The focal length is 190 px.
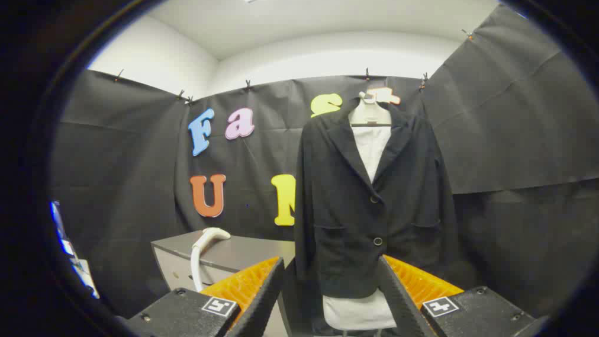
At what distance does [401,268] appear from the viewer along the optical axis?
105 mm

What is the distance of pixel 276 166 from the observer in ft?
3.378

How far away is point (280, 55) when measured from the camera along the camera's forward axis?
143.9 cm

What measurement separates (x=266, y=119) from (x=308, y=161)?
66.4 cm

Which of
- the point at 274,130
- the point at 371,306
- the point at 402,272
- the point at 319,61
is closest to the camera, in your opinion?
the point at 402,272

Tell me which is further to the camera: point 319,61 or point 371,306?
point 319,61

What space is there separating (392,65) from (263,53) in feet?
3.914

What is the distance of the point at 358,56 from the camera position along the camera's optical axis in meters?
1.225

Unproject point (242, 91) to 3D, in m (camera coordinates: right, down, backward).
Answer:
(-0.411, -0.599, -1.160)

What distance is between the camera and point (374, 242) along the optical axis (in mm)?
404

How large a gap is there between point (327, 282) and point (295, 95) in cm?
107.9

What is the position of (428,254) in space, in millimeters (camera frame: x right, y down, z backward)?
(320, 251, -352)

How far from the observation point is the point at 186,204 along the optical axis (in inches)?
42.51

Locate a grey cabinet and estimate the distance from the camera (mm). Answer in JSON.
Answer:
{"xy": [235, 251], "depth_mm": 538}

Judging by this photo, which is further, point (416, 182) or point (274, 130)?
point (274, 130)

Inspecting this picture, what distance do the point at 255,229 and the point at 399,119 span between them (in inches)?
36.94

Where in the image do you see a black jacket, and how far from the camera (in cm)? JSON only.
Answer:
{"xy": [368, 205], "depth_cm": 43.7}

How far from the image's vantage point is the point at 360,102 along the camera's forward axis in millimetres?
558

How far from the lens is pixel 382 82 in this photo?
1.028m
